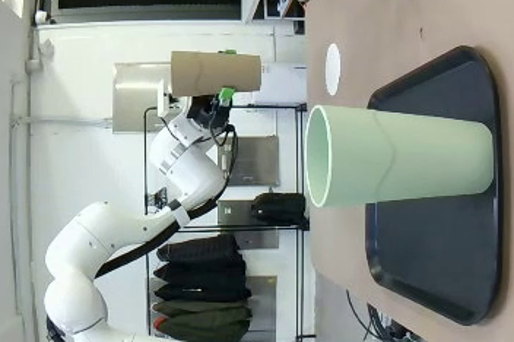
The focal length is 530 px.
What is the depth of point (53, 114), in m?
4.472
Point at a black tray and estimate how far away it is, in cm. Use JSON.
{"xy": [432, 249], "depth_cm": 55.2}
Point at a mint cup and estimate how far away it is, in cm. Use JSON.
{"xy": [368, 155], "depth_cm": 39.9}
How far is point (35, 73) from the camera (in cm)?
442.5
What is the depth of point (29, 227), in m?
4.558
